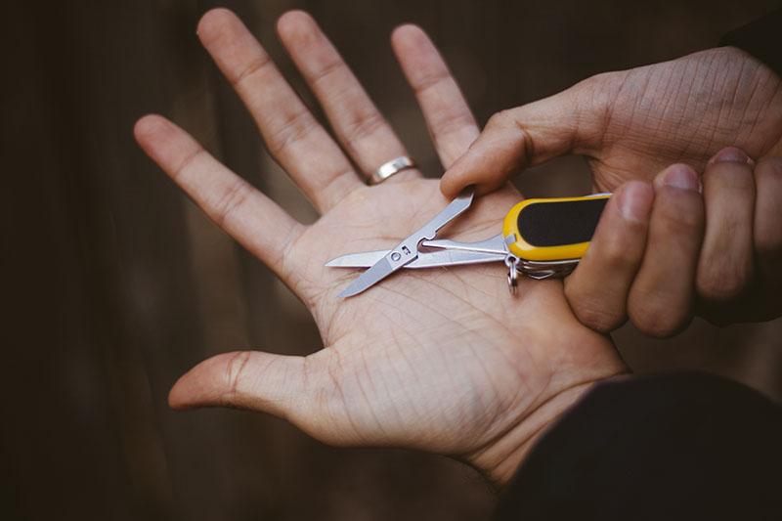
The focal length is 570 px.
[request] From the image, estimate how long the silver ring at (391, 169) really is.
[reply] About 19 millimetres.
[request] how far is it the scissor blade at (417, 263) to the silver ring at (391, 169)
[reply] Looks like 48 millimetres.
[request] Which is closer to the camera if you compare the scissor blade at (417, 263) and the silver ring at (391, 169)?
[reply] Should be the scissor blade.
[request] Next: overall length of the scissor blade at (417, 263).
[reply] 57 millimetres or so.
